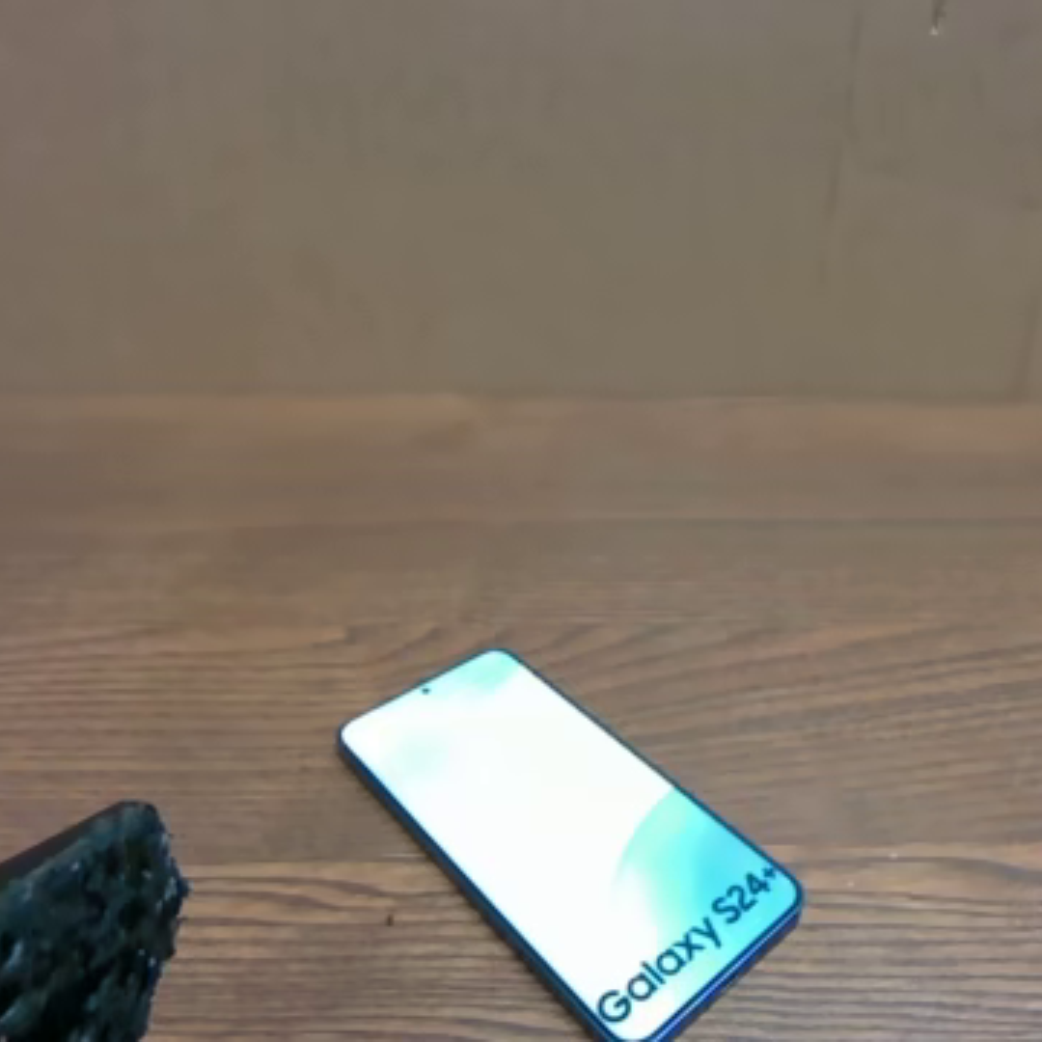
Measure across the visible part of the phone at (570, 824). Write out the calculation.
True size ≈ 7.1 cm
Edges: (481, 907), (640, 760)
Size in the image = √((640 − 481)² + (907 − 760)²) = 217 px
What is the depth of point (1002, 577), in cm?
43.9
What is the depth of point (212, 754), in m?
0.33
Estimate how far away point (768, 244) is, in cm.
56.9
